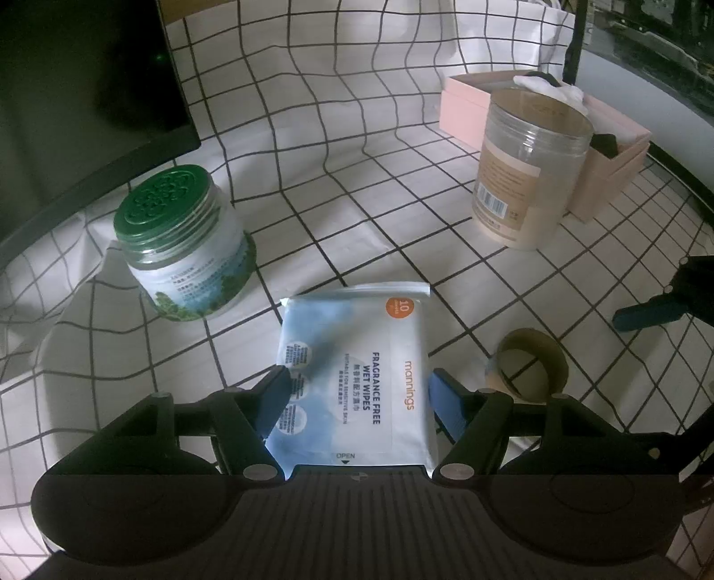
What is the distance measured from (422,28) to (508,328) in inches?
12.94

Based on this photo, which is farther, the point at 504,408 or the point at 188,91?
the point at 188,91

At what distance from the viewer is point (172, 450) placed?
0.061m

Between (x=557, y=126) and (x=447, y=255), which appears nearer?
(x=557, y=126)

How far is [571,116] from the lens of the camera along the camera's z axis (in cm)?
16.9

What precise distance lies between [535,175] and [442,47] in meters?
0.271

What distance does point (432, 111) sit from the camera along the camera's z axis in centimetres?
34.6

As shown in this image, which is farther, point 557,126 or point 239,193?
point 239,193

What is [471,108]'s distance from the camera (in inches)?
11.52

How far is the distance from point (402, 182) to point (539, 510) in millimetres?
280

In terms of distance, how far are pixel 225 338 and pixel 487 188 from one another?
20.4cm

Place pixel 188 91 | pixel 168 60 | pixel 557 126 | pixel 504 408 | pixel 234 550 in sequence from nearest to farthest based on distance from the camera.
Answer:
1. pixel 234 550
2. pixel 504 408
3. pixel 168 60
4. pixel 557 126
5. pixel 188 91

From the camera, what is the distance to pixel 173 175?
174 mm

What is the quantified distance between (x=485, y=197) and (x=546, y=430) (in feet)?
0.618

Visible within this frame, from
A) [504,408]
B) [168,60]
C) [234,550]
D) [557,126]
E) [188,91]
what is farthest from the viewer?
[188,91]

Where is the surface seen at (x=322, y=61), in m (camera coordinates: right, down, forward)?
(-0.036, -0.234, 0.277)

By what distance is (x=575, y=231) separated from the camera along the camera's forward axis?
0.799 feet

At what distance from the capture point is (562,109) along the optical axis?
0.174 m

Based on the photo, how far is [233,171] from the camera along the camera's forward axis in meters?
0.258

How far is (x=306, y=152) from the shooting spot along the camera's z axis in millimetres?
285

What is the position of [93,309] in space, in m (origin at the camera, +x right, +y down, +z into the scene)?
(-0.197, 0.011, 0.191)

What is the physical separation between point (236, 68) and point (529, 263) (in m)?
0.302

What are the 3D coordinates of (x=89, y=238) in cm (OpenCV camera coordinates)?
(-23.2, -4.9, 21.7)
